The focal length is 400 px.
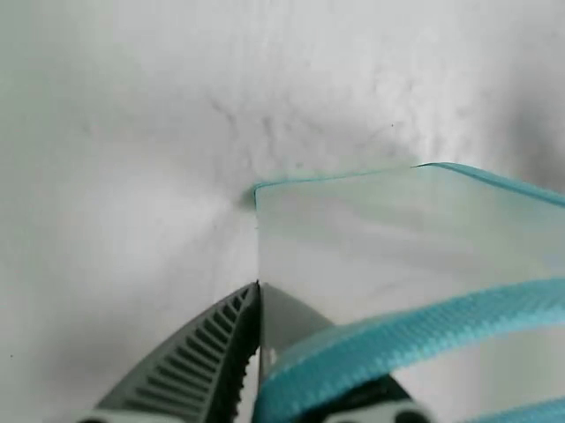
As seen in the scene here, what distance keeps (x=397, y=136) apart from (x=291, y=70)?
8.3 cm

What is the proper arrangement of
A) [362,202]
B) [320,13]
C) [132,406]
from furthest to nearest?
[320,13] → [362,202] → [132,406]

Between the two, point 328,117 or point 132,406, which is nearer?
point 132,406

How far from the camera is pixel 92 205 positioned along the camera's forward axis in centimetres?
26.8

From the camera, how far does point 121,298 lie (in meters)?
0.270

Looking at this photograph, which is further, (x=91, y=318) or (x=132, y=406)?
(x=91, y=318)

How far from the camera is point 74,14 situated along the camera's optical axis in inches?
10.38

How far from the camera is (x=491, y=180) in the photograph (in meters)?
0.261

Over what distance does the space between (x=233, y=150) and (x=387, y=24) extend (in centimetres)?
13.1

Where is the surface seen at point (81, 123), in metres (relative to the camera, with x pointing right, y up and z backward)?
(-0.134, 0.059, -0.266)

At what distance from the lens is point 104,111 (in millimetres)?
266

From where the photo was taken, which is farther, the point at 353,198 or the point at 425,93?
the point at 425,93

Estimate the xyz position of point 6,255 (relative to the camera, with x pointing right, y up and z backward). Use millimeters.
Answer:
(-187, -29, -270)

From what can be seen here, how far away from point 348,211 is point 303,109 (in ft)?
0.320

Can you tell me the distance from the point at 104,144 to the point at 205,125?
6.8 cm

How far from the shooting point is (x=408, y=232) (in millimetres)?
190

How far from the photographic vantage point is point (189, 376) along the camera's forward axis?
7.5 cm

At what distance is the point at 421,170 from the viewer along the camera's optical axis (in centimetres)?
26.0

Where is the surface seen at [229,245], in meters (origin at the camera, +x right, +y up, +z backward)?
(-0.036, -0.022, -0.269)

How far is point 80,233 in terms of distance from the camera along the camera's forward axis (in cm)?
26.9

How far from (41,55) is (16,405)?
24.0cm

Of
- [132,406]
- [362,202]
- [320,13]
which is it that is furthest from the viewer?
[320,13]

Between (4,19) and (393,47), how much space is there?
25.9cm
